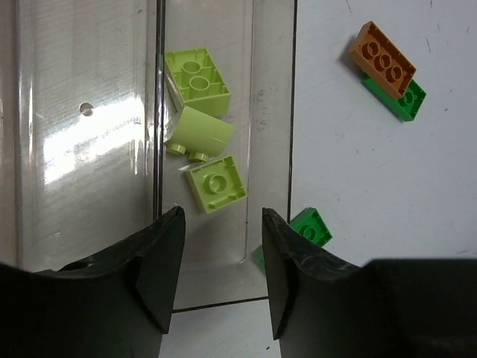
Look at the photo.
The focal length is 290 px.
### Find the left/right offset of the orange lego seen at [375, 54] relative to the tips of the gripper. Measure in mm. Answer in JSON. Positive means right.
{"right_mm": 125}

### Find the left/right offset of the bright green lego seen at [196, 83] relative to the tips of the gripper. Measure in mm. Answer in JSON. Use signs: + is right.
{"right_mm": -19}

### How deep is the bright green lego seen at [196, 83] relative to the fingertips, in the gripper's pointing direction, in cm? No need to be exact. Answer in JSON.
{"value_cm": 8}

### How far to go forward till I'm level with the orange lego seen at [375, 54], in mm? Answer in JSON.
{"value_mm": 159}

